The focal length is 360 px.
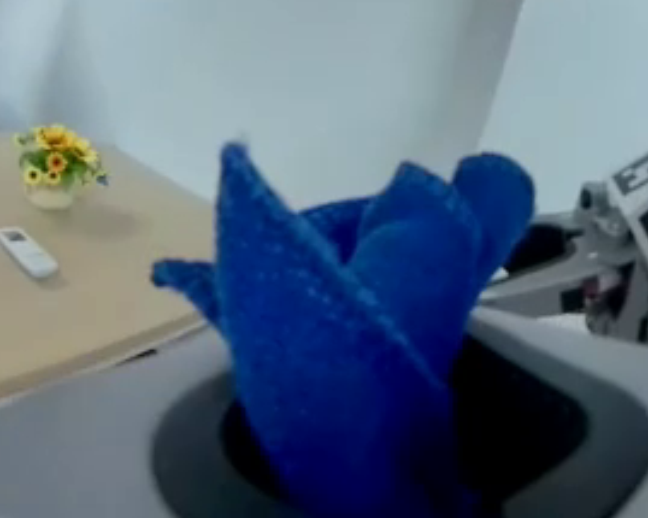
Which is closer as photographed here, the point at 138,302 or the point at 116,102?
the point at 138,302

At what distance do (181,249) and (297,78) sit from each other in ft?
1.888

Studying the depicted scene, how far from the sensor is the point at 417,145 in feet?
2.880

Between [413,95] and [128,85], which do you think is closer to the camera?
[413,95]

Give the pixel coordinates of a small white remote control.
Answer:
(25, 256)

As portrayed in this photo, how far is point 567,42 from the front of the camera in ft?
1.624

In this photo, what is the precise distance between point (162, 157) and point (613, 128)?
1340 mm

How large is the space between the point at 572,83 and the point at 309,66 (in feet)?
2.346

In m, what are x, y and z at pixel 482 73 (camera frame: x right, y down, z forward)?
(0.399, -0.446, 0.766)

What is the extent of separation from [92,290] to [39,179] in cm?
33.5

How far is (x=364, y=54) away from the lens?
2.874ft

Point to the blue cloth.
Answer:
(367, 367)

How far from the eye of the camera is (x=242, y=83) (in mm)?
1050

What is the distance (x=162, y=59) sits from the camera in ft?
3.833

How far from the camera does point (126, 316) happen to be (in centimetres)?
55.6

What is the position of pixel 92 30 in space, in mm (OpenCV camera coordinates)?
(-1112, -948, 1322)

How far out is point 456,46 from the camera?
30.46 inches

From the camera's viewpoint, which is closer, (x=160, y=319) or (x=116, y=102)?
(x=160, y=319)

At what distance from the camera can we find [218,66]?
3.526 ft
